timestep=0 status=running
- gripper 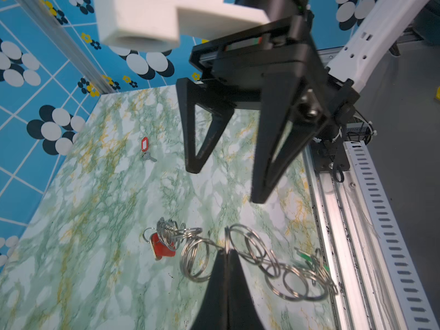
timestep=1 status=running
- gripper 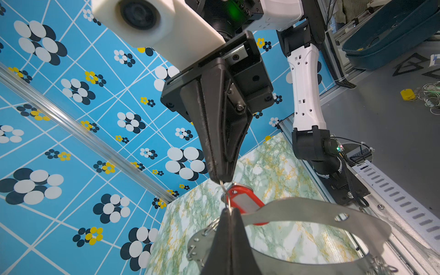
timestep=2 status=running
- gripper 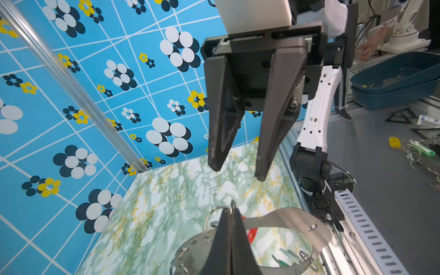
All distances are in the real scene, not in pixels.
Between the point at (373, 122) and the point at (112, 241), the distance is one hundred centimetres.
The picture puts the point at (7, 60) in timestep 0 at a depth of forty-eight centimetres.
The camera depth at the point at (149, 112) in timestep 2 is sixty-eight centimetres.
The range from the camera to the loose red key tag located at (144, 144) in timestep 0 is fifty-five centimetres.
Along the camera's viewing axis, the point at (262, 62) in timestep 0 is ten centimetres out.
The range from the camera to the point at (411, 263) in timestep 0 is thirty centimetres.
